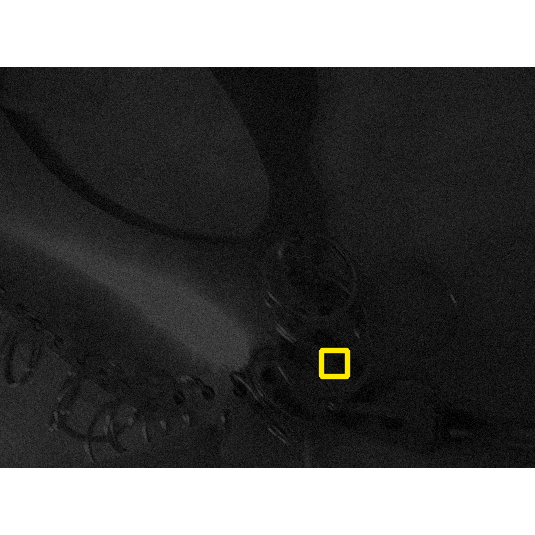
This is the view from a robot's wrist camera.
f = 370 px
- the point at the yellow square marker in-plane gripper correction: Right by 18 mm, up by 18 mm.
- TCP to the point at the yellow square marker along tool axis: 8 mm.
